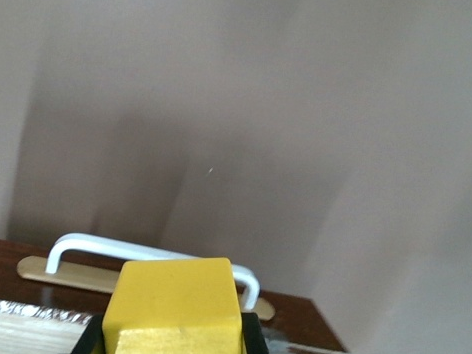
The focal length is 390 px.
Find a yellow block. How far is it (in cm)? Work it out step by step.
Location: (172, 326)
Edge pixels: (106, 346), (241, 341)
Apparent size = sqrt((241 - 106)^2 + (346 - 341)^2) = 135 px
Physical size ≈ 4.8 cm
Depth = focal length * physical size / apparent size = 390 * 4.8 / 135 = 13.9 cm
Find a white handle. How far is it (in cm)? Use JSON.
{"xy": [76, 241], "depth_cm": 27.8}
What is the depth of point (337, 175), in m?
0.446
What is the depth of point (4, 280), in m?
0.266
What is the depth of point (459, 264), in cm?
51.9
